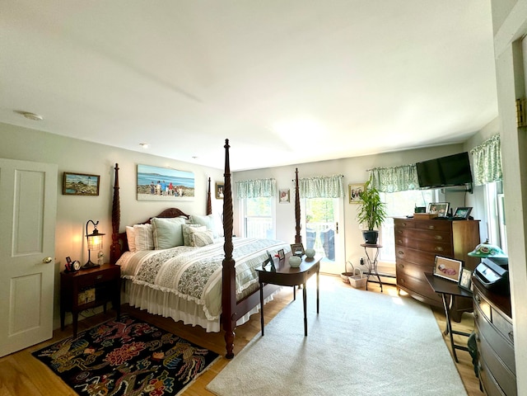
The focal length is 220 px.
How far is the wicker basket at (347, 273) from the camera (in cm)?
401.6
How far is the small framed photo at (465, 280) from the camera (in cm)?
207.8
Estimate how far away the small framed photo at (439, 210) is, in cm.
303.5
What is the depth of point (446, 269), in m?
2.383
